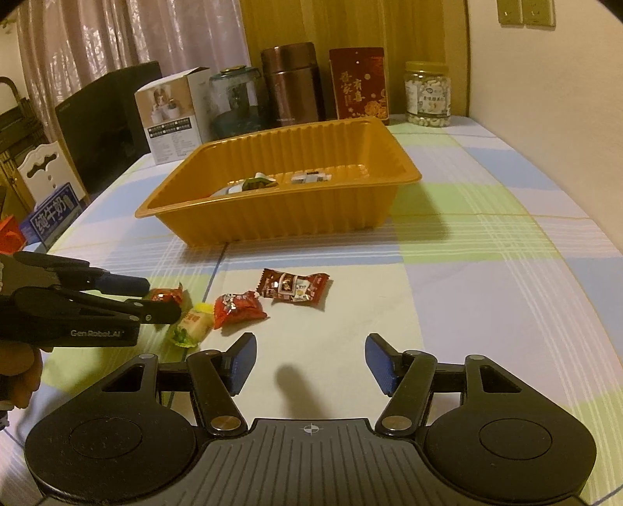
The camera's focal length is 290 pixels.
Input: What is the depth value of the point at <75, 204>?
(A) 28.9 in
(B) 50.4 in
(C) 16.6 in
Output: (A) 28.9 in
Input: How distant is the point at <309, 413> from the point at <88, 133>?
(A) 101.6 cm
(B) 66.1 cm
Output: (A) 101.6 cm
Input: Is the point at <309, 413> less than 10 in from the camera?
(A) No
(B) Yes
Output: (B) Yes
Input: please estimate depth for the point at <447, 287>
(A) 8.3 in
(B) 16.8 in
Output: (A) 8.3 in
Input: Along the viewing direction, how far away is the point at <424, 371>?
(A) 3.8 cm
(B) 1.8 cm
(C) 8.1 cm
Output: (C) 8.1 cm
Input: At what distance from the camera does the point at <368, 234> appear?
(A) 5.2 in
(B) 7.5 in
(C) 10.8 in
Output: (C) 10.8 in
